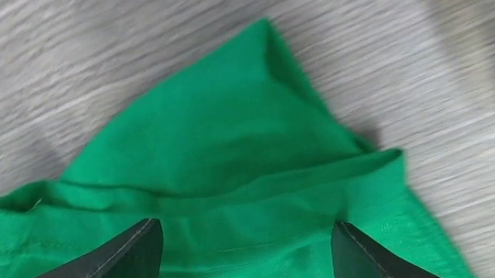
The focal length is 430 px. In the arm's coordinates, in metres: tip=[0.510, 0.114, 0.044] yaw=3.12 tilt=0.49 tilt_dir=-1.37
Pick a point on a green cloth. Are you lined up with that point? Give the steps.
Green cloth: pixel (232, 153)
Where the gripper would land: (249, 207)
Error right in the picture ≈ -0.007 m
Error up in the picture ≈ 0.021 m
Picture right, in the arm's axes = (cos(yaw), sin(yaw)) = (cos(3.12), sin(3.12)) = (-1.000, 0.022)
Picture up, in the arm's axes = (-sin(yaw), cos(yaw)) = (-0.022, -1.000)
Move = error right × picture right + error up × picture up = -0.007 × (-1.000, 0.022) + 0.021 × (-0.022, -1.000) = (0.007, -0.021) m
Target = tip + move = (0.510, 0.114) + (0.007, -0.021) = (0.517, 0.093) m
Distance to move = √(0.007² + (-0.021)²) = 0.022 m
Lined up (within 0.02 m)? 0.022 ≥ 0.02, so no
